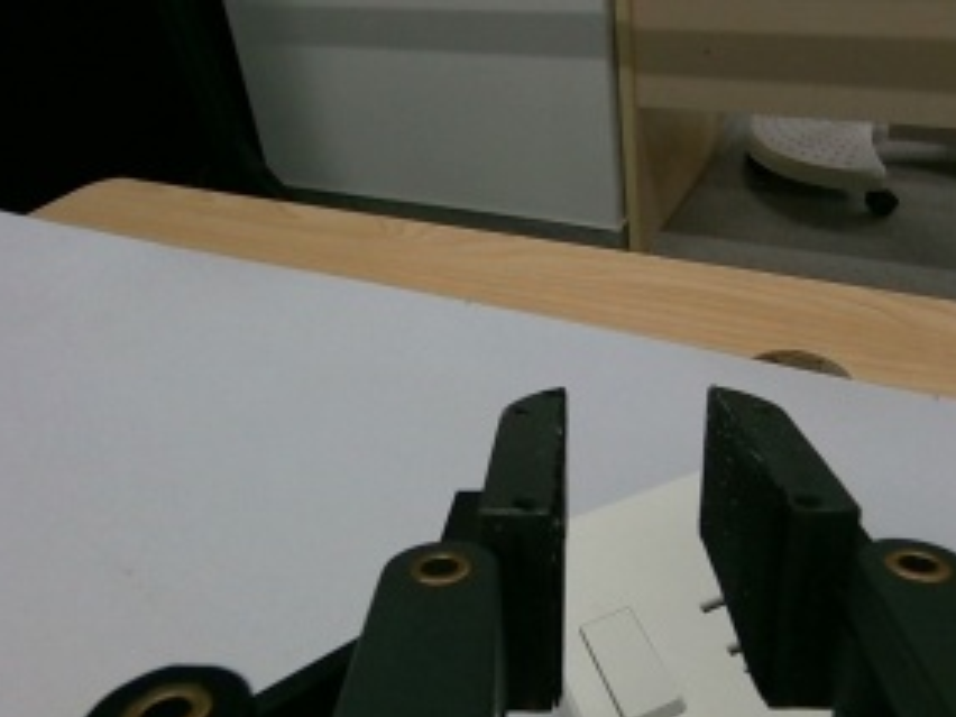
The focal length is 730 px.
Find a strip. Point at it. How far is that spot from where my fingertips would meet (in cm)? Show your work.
Where the fingertips would meet: at (632, 446), depth ≈ 11.2 cm
Strip: at (637, 674), depth ≈ 16.7 cm
Ahead = object depth - fingertip depth = 16.7 - 11.2 = 5.5 cm
Right of the fingertips ≈ 0.6 cm
Down from the fingertips ≈ 5.6 cm
Total distance = sqrt(ahead^2 + right^2 + down^2) = sqrt(5.5^2 + 0.6^2 + 5.6^2) = 7.9 cm
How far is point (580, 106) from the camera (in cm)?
135.2
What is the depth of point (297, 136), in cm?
162.9
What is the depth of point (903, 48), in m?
1.143
